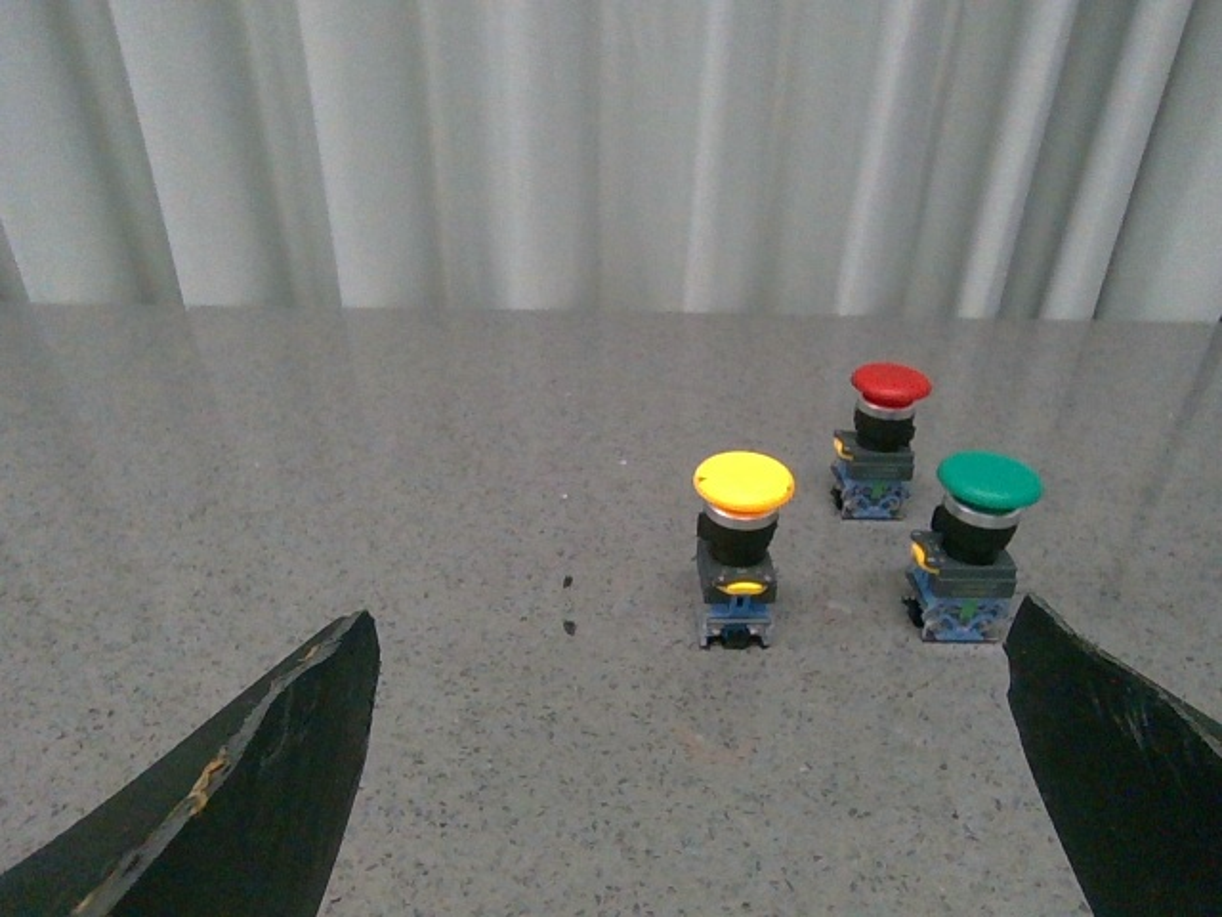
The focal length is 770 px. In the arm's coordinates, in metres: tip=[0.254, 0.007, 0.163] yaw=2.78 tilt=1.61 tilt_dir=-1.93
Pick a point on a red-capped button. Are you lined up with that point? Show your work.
Red-capped button: at (884, 383)
Where the gripper would land if it went straight down: below the image
Offset right in the image: about 0.130 m
Offset up in the image: about 0.274 m
Image right, in the arm's axes = (cos(yaw), sin(yaw)) = (cos(2.78), sin(2.78)) = (-0.935, 0.354)
Image up, in the arm's axes = (-sin(yaw), cos(yaw)) = (-0.354, -0.935)
Move = offset right * image right + offset up * image up = 0.130 * (-0.935, 0.354) + 0.274 * (-0.354, -0.935) = (-0.219, -0.210) m
New position = tip + move = (0.254, 0.007) + (-0.219, -0.210) = (0.035, -0.203) m
Length of the move = sqrt((-0.219)^2 + (-0.210)^2) = 0.303 m
Lined up (within 0.02 m)? 0.303 >= 0.02, so no
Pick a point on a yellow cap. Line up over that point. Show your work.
Yellow cap: at (736, 482)
Where the gripper would land if it went straight down: below the image
Offset right in the image: about 0.042 m
Offset up in the image: about 0.175 m
Image right, in the arm's axes = (cos(yaw), sin(yaw)) = (cos(2.78), sin(2.78)) = (-0.935, 0.354)
Image up, in the arm's axes = (-sin(yaw), cos(yaw)) = (-0.354, -0.935)
Move = offset right * image right + offset up * image up = 0.042 * (-0.935, 0.354) + 0.175 * (-0.354, -0.935) = (-0.101, -0.149) m
New position = tip + move = (0.254, 0.007) + (-0.101, -0.149) = (0.153, -0.142) m
Length of the move = sqrt((-0.101)^2 + (-0.149)^2) = 0.180 m
Lined up before the move (within 0.02 m)? 0.180 >= 0.02, so no
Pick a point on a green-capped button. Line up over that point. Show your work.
Green-capped button: at (990, 482)
Where the gripper would land if it went straight down: below the image
Offset right in the image: about 0.141 m
Offset up in the image: about 0.178 m
Image right, in the arm's axes = (cos(yaw), sin(yaw)) = (cos(2.78), sin(2.78)) = (-0.935, 0.354)
Image up, in the arm's axes = (-sin(yaw), cos(yaw)) = (-0.354, -0.935)
Move = offset right * image right + offset up * image up = 0.141 * (-0.935, 0.354) + 0.178 * (-0.354, -0.935) = (-0.195, -0.117) m
New position = tip + move = (0.254, 0.007) + (-0.195, -0.117) = (0.059, -0.110) m
Length of the move = sqrt((-0.195)^2 + (-0.117)^2) = 0.227 m
Lined up before the move (within 0.02 m)? 0.227 >= 0.02, so no
